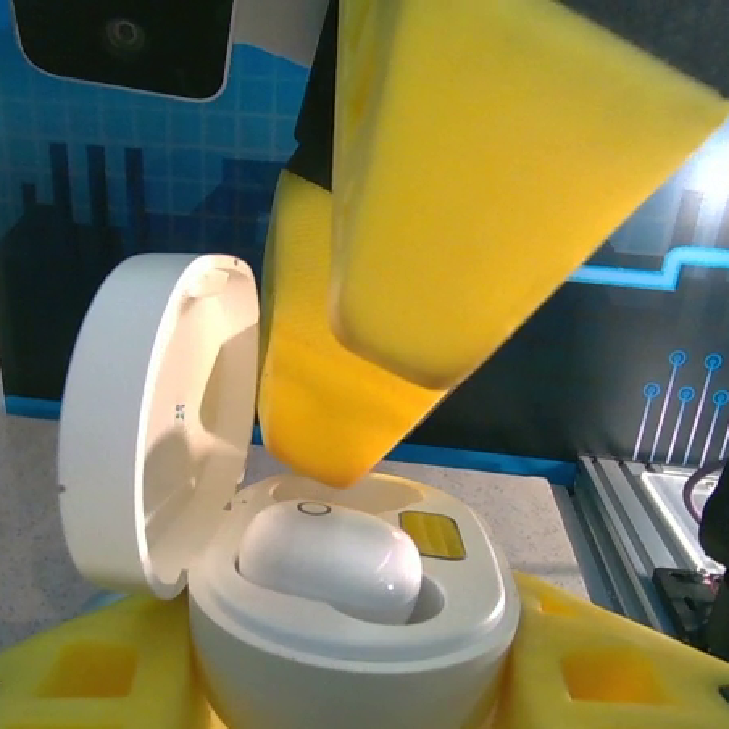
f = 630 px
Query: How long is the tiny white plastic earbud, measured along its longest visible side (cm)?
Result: It comes to about 2.3cm.
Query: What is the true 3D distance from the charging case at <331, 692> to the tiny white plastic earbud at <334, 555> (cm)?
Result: The distance is about 1.5cm.
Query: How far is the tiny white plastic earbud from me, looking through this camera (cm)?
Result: Somewhere near 7.6cm.
